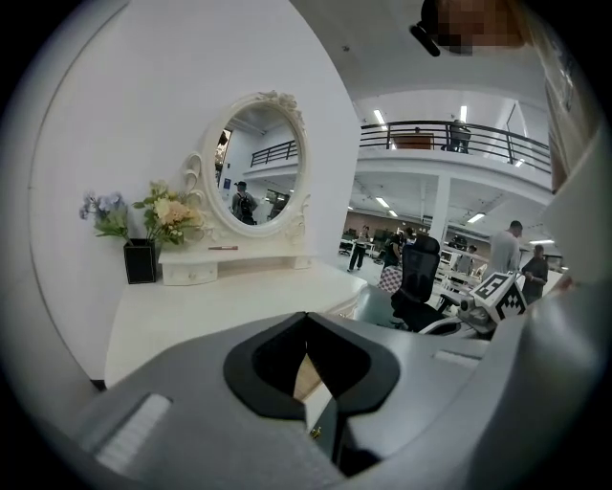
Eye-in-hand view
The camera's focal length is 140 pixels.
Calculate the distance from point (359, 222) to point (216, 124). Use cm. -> 495.3 cm.
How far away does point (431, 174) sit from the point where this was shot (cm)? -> 211.5 cm.
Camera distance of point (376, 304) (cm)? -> 206.7 cm.
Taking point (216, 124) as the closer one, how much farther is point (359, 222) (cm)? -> 444.1 cm.
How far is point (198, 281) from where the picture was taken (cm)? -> 39.6 cm.
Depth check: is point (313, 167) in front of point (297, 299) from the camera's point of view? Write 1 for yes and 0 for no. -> 0
